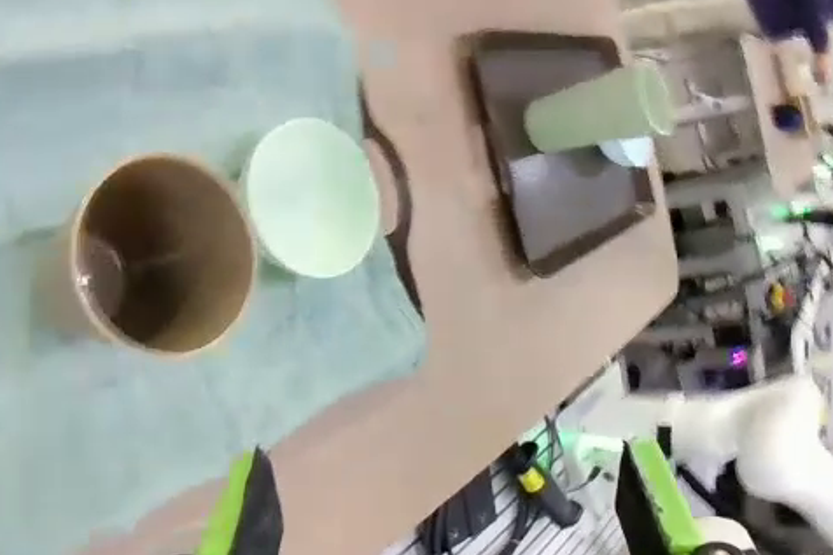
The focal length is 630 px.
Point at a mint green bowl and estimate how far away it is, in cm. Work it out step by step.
Position in the image: (308, 186)
Opposite edges: (287, 123), (338, 276)
Apparent size = √((338 − 287)² + (276 − 123)²) = 161 px
Actual size ≈ 11.4 cm
Depth = focal length × actual size ÷ apparent size = 630 × 11.4 ÷ 161 = 44.6 cm
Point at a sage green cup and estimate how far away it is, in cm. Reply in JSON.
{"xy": [623, 102], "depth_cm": 65.6}
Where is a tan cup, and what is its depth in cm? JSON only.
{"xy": [153, 268], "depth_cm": 34.5}
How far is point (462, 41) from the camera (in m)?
0.678
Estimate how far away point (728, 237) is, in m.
2.733
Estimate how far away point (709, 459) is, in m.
0.947
